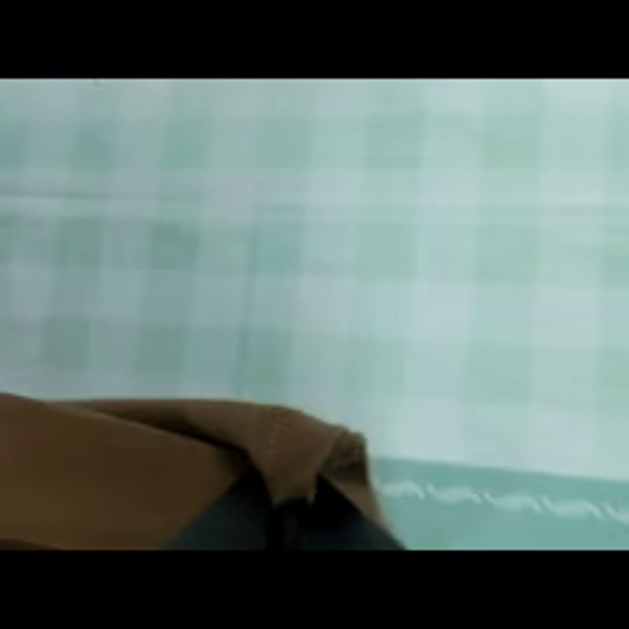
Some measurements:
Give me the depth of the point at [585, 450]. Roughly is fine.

Roughly 42 cm

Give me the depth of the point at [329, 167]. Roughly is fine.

Roughly 49 cm

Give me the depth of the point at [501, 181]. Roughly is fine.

Roughly 46 cm

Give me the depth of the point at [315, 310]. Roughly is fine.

Roughly 47 cm

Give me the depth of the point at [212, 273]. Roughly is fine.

Roughly 49 cm

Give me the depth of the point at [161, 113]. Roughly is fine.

Roughly 52 cm

